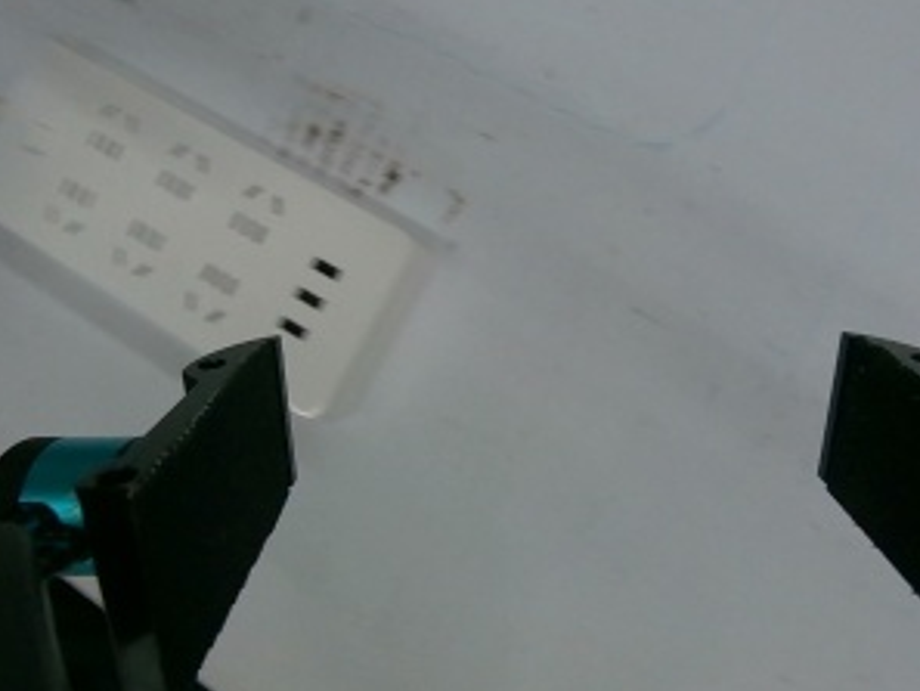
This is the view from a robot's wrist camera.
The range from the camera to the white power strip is 0.288m.
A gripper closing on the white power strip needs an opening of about 0.086m.
